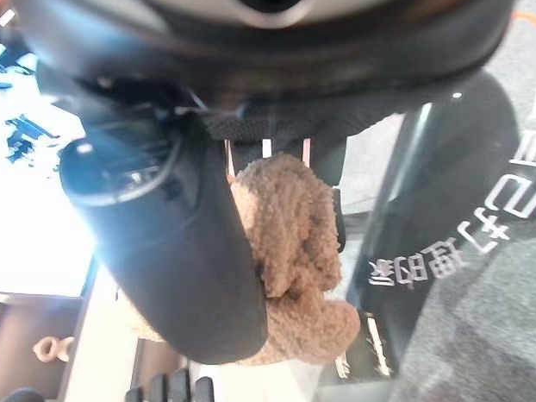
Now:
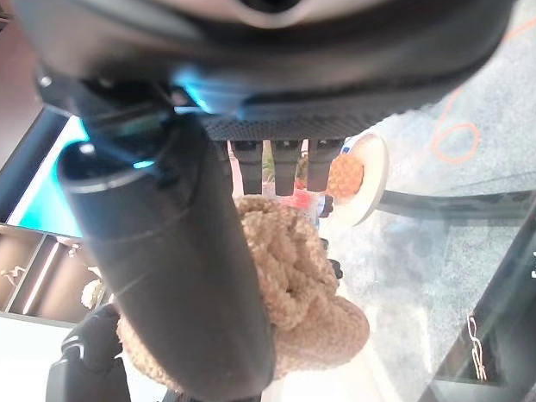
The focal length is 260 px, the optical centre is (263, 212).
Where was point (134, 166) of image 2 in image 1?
moved
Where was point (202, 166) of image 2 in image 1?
on the gripper
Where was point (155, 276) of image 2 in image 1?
moved
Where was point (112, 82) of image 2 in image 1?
on the gripper
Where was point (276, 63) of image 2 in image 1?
on the gripper
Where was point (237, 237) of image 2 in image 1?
moved
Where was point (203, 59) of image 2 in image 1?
on the gripper
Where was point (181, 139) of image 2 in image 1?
on the gripper
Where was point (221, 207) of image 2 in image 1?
on the gripper
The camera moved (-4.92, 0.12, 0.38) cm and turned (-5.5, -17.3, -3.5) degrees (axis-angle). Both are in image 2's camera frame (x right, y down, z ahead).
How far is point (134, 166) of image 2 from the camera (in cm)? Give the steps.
Same point in image 1: it moved, so can't triangulate
Estimated depth ≈ 4.4 cm
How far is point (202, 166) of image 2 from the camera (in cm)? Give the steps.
Same point in image 1: it moves with the camera, so can't triangulate
Estimated depth ≈ 5.0 cm
